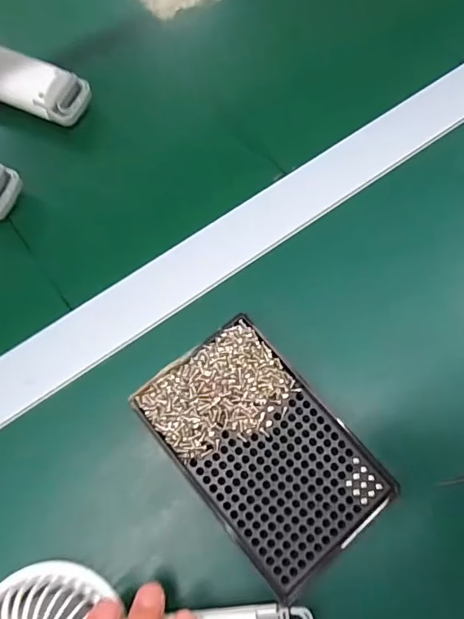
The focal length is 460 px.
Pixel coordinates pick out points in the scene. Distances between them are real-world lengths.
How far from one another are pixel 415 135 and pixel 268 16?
0.487 m

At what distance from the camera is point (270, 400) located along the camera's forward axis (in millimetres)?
276

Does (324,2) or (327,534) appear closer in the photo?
(327,534)

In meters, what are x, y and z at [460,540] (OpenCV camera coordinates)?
(0.154, 0.156, 0.311)

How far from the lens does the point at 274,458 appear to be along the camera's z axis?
267 millimetres

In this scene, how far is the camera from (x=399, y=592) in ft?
1.025

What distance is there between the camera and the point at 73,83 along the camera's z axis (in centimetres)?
35.5

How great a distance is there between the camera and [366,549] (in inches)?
12.90

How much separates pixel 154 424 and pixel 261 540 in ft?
0.285

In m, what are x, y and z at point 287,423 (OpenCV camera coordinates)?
(0.033, 0.068, 0.274)

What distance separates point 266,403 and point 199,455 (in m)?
0.049

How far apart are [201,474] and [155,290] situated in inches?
4.97

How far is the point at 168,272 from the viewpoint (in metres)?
0.322

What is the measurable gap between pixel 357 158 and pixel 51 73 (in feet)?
0.794

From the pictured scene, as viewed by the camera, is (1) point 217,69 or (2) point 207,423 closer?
(2) point 207,423

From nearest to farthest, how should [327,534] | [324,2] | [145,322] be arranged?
[327,534] → [145,322] → [324,2]

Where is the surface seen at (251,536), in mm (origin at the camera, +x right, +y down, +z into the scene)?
(11, 125, 254)

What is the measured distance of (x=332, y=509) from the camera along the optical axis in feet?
0.848

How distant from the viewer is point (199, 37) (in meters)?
0.712

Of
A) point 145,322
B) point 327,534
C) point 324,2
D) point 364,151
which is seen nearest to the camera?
point 327,534

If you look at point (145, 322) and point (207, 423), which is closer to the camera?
point (207, 423)

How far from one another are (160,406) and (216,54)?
0.655m

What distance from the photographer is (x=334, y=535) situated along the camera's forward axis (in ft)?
0.836
